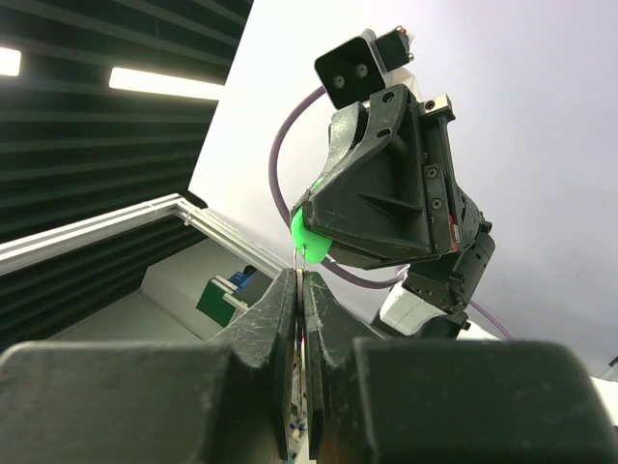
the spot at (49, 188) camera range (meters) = 2.42
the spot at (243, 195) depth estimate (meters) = 0.84
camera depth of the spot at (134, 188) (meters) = 3.15
